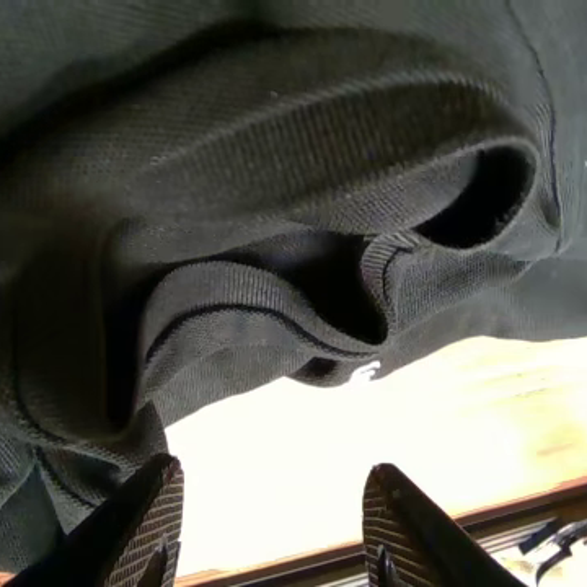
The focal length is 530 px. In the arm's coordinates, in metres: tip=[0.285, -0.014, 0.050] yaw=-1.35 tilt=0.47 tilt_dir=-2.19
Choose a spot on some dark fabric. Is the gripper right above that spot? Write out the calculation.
Dark fabric: at (251, 203)
Spot straight below the gripper: (213, 312)
Error right in the picture ≈ 0.006 m
Error up in the picture ≈ 0.040 m
Picture right, in the arm's axes = (cos(yaw), sin(yaw)) = (cos(-1.35), sin(-1.35)) = (0.219, -0.976)
Picture up, in the arm's axes = (-sin(yaw), cos(yaw)) = (0.976, 0.219)
Move = error right × picture right + error up × picture up = 0.006 × (0.219, -0.976) + 0.040 × (0.976, 0.219) = (0.040, 0.003) m
Target = tip + move = (0.285, -0.014) + (0.040, 0.003) = (0.325, -0.011) m
Distance to move = √(0.040² + 0.003²) = 0.040 m
Lined up (within 0.02 m)? 0.040 ≥ 0.02, so no
